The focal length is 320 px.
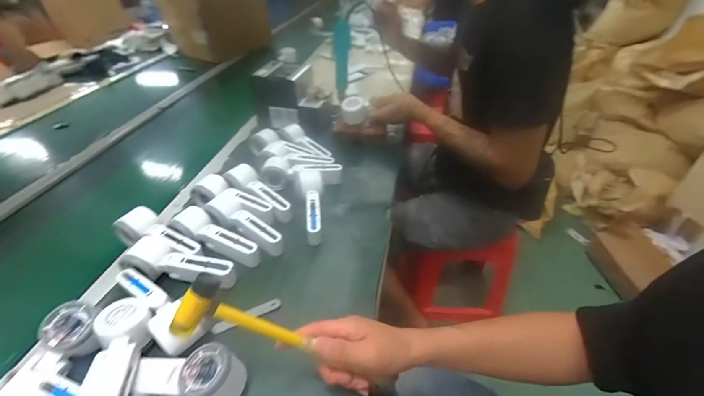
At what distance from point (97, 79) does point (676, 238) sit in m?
2.45

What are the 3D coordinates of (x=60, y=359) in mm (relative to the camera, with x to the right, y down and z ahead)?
(-348, 193, 384)

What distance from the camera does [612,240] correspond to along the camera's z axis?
136.1cm

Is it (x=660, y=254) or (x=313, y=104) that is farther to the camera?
(x=660, y=254)

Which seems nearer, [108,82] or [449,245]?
[449,245]

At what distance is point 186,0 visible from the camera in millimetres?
1278

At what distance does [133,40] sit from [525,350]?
1.89 metres

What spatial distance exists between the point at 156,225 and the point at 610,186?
182.8cm

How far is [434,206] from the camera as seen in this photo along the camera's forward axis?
0.87m

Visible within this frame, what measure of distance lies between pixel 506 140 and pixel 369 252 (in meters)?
0.35

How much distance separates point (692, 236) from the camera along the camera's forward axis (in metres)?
1.24

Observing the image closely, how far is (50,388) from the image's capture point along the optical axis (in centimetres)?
35.6

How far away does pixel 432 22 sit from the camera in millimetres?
2133

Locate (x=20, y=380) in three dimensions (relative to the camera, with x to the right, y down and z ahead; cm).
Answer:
(-38.0, 20.9, 36.8)

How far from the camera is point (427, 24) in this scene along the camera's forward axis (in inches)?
82.23

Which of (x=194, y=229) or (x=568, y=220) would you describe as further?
(x=568, y=220)

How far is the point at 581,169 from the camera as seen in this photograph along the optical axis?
1669 mm

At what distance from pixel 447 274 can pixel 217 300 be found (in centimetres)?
103.8

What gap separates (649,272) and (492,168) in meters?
1.20

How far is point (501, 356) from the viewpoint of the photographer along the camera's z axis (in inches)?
15.49

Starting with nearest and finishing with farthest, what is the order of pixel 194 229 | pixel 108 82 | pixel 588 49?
pixel 194 229, pixel 108 82, pixel 588 49

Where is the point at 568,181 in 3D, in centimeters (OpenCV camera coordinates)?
(114.2, -8.5, 169.7)

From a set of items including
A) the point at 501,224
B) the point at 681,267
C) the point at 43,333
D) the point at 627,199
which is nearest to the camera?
the point at 681,267
